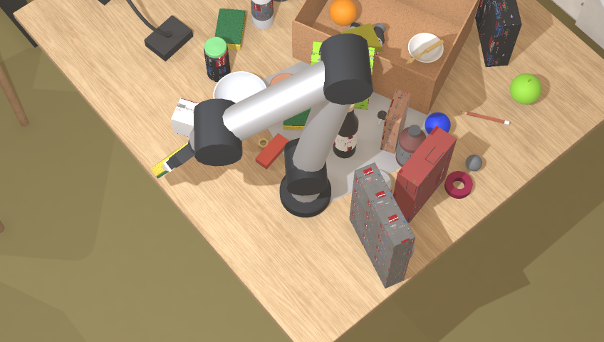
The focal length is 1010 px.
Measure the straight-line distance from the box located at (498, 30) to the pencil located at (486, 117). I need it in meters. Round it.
0.2
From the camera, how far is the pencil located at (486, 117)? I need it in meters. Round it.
2.6
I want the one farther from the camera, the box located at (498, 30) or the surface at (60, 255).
surface at (60, 255)
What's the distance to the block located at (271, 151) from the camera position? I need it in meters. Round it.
2.6
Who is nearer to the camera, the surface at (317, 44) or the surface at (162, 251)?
surface at (317, 44)
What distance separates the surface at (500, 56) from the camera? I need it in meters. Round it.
2.7
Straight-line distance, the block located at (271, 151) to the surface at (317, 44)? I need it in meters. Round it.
0.3
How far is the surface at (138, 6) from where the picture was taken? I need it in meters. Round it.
2.8
